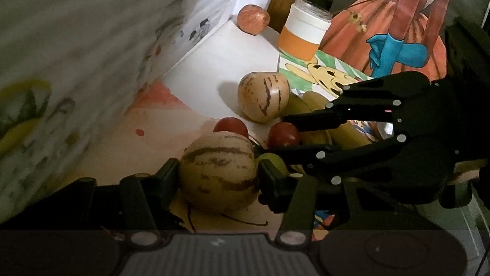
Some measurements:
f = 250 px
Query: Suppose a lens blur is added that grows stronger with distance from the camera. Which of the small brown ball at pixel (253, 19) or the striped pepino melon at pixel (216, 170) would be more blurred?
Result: the small brown ball
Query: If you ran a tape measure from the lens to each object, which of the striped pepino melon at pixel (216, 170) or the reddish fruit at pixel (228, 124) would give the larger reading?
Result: the reddish fruit
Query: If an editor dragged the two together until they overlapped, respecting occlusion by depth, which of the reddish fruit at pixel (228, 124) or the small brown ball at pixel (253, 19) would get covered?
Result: the small brown ball
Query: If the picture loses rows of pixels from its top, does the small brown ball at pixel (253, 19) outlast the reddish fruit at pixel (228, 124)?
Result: no
